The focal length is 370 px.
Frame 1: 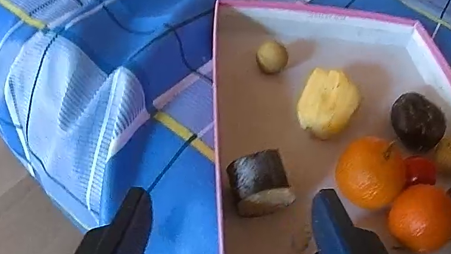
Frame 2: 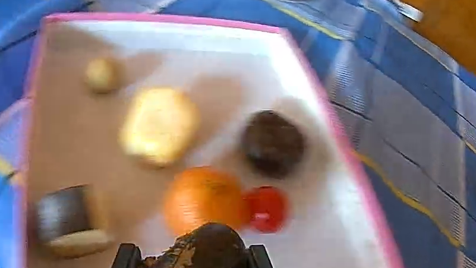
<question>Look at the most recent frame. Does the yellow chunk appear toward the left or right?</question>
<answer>Left</answer>
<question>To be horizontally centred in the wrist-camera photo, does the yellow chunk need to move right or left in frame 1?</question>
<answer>Left</answer>
